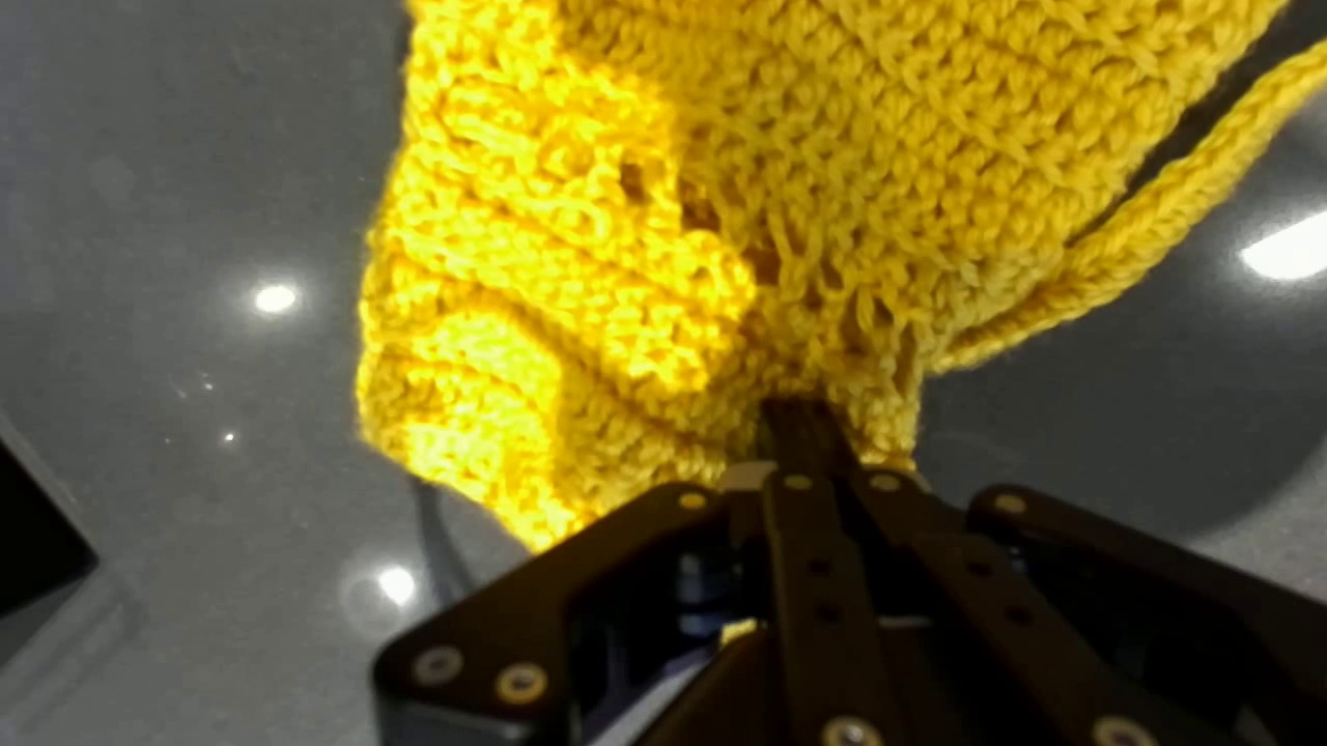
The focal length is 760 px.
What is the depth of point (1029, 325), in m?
0.160
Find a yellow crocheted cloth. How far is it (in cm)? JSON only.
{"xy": [739, 200], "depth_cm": 15.6}
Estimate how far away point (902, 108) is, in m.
0.149
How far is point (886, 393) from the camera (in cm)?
15.3
